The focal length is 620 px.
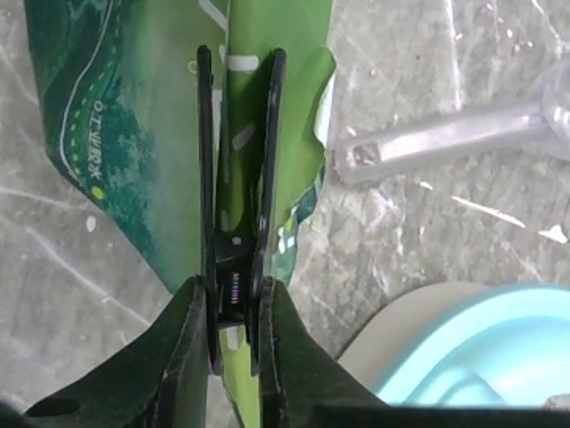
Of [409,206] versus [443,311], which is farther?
[409,206]

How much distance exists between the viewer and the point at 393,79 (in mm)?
353

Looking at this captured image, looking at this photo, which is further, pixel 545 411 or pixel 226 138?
pixel 226 138

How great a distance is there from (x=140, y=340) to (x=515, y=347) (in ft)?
0.75

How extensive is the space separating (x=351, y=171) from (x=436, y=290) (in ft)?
0.29

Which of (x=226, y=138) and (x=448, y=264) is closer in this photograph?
(x=226, y=138)

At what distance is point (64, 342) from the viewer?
33.1 centimetres

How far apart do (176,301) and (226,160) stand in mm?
34

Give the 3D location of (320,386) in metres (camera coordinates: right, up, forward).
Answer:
(0.005, -0.024, 0.084)

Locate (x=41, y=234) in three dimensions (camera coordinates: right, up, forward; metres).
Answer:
(-0.127, -0.011, 0.314)

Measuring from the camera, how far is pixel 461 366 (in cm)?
28.4

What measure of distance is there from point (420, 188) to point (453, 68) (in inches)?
2.85

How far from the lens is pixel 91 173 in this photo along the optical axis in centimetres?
19.5

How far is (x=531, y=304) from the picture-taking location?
0.984 feet

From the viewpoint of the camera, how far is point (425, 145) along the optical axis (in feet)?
1.09

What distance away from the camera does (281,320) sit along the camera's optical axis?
0.372 ft

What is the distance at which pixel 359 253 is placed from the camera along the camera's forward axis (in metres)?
0.37

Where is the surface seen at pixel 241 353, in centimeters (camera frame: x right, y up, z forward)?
(-1.1, -3.5, 15.3)

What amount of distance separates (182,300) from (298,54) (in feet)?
0.21

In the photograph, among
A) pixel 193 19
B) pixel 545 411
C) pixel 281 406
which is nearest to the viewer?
pixel 545 411

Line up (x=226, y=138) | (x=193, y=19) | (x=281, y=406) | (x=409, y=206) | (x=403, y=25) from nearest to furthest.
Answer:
(x=281, y=406), (x=226, y=138), (x=193, y=19), (x=403, y=25), (x=409, y=206)

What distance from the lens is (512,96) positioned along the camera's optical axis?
1.241 ft

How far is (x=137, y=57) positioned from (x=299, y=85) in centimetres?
5.3
